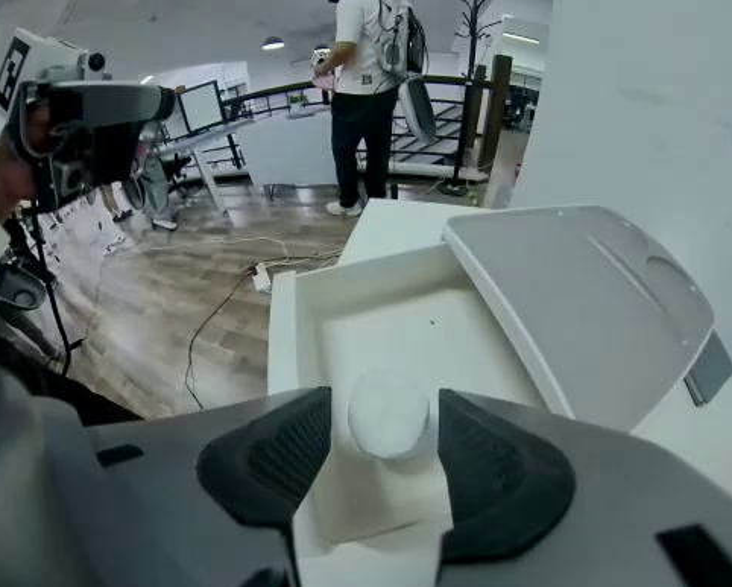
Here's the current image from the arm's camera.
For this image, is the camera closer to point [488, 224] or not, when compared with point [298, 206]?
Yes.
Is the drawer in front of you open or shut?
Open
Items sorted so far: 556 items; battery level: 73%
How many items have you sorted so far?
556 items
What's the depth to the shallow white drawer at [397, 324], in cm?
20.5 cm.
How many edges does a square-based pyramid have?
A square-based pyramid has eight edges.
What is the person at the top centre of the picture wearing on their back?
A backpack
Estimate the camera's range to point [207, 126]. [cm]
173.7 cm.
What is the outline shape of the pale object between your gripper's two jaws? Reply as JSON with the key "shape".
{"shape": "round"}
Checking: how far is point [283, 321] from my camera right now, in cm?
16.0 cm.
